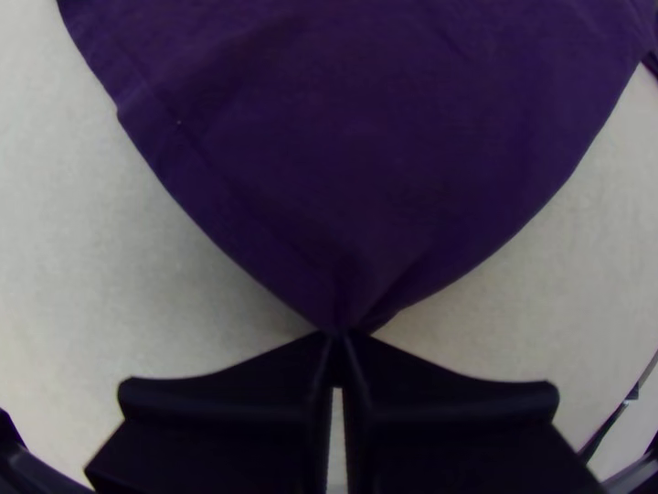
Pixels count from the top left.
The spot at pixel column 580, row 137 is how far from the spot at pixel column 407, row 290, in centimeters? Roughly is fine.

13 cm.

In this picture, how far from the camera is the spot at pixel column 407, row 290, in centimeters? Roughly is fine.

12 cm.

Please tell me the depth of the spot at pixel column 578, row 302 as seen from the camera. (Unit: centimeters) Roughly is fine.

13 cm.

What is the direct line distance between the spot at pixel column 260, row 300 and the spot at pixel column 188, row 170, in centimeters? Roughly is fine.

5 cm.

depth of the spot at pixel column 260, row 300
(Unit: centimeters) Roughly is fine.

11 cm.

Please compute the straight-line distance between the spot at pixel column 253, row 93 and the spot at pixel column 420, row 117. (Unit: centimeters) Roughly is fine.

6 cm.

